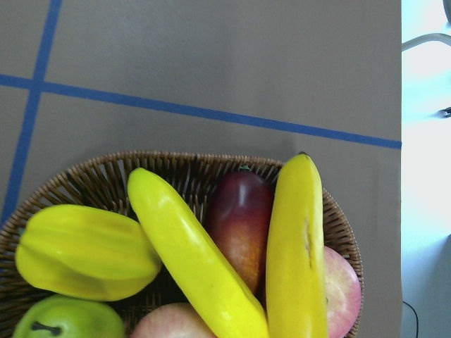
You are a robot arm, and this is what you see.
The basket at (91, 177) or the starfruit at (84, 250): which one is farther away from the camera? The basket sits farther back.
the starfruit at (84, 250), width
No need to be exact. Close to 0.06 metres.
